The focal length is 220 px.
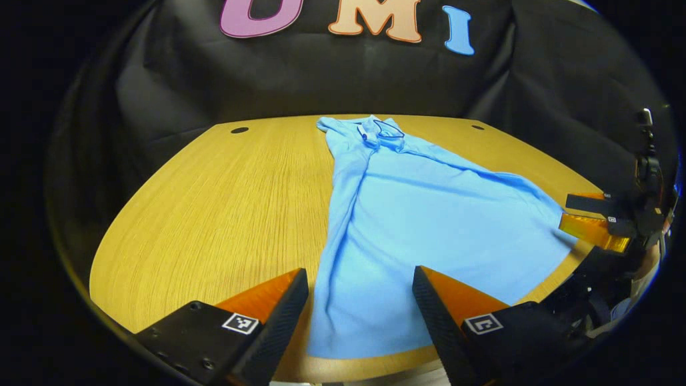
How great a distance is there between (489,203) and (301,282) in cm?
26.3

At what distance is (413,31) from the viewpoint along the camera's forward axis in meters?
0.49

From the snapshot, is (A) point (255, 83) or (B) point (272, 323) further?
(A) point (255, 83)

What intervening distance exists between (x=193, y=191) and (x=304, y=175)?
188mm

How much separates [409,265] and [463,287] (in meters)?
0.08

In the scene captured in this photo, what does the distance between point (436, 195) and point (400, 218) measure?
77mm

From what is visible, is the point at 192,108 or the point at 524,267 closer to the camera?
the point at 524,267

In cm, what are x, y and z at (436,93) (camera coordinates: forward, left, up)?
(66.2, -34.1, 42.2)

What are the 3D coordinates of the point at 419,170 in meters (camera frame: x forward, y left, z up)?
(0.319, -0.119, 0.040)

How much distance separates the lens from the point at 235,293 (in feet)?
0.49

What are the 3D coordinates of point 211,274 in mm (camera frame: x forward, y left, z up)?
(164, 129, -89)

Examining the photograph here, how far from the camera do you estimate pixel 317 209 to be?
0.26 meters

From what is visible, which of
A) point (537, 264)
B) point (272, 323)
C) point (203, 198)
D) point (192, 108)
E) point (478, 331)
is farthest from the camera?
point (192, 108)

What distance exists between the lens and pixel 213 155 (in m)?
0.41

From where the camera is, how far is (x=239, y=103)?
59.1 centimetres

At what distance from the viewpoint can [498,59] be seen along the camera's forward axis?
55.0 centimetres

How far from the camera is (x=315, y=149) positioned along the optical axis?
1.367 ft

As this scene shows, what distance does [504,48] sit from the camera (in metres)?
0.50

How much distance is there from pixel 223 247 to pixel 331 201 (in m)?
0.14

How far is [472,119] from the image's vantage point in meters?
0.74

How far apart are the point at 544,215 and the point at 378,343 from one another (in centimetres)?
29.8

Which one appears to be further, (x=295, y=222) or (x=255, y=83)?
(x=255, y=83)

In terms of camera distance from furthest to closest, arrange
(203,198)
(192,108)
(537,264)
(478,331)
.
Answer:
(192,108)
(203,198)
(537,264)
(478,331)
